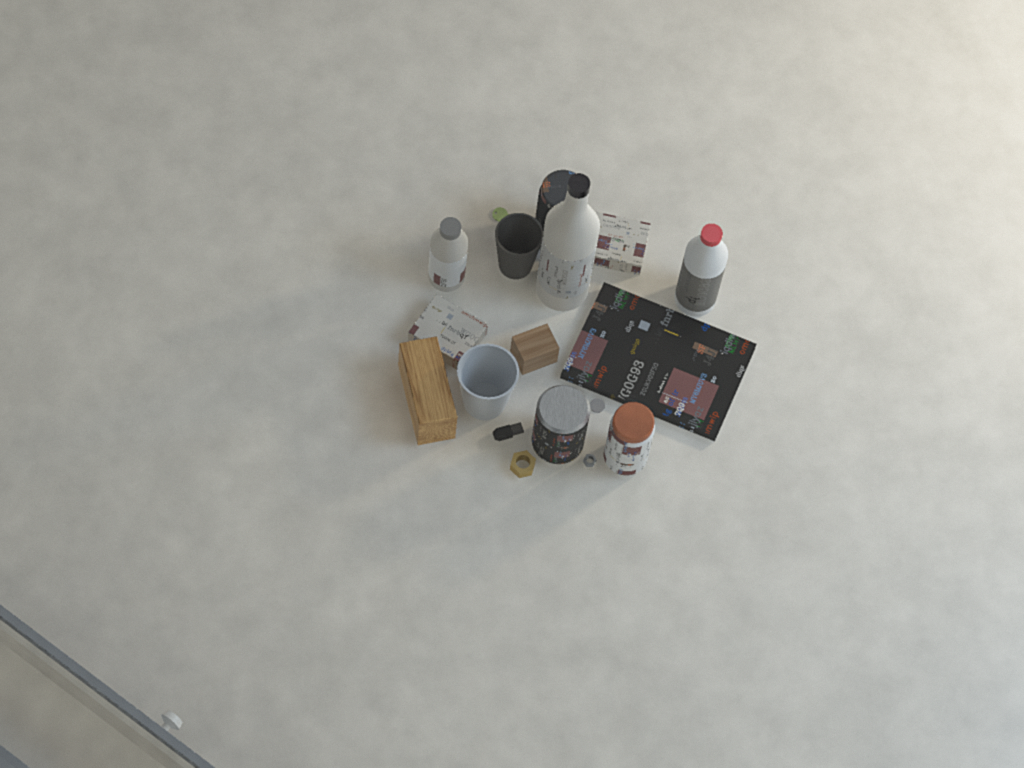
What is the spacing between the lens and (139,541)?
3.760 m

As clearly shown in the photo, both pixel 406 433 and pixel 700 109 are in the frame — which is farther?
pixel 700 109

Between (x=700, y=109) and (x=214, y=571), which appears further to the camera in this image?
(x=700, y=109)

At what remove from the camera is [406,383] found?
3842 mm

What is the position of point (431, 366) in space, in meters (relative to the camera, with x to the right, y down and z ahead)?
(-0.111, -0.024, 3.823)

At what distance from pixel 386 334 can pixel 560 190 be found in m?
0.321

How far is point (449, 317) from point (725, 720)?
69.3cm

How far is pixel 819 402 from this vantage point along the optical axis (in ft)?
12.847

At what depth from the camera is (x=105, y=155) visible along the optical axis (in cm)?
402.1

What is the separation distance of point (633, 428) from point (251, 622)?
57.9cm

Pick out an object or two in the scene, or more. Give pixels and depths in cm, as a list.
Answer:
- book [659, 361]: 391.2 cm
- nut [519, 470]: 382.2 cm

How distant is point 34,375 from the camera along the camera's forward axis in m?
3.859

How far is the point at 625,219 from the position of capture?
13.099 feet

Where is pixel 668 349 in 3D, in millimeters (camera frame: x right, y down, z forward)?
(222, -49, 3922)

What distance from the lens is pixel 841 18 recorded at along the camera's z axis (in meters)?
4.204

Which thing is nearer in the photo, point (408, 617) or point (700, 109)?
point (408, 617)

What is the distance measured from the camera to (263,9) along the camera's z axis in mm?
4148

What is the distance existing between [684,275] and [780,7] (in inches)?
21.83
